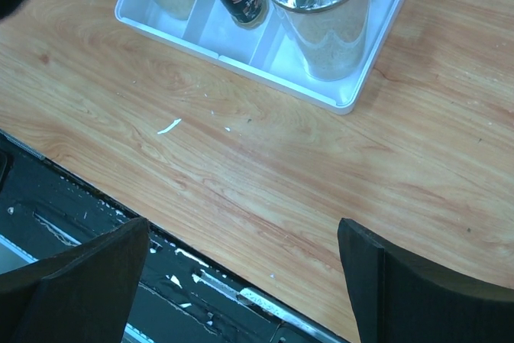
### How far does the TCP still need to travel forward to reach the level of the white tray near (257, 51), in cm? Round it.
23 centimetres

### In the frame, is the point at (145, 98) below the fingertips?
no

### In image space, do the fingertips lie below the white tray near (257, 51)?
yes

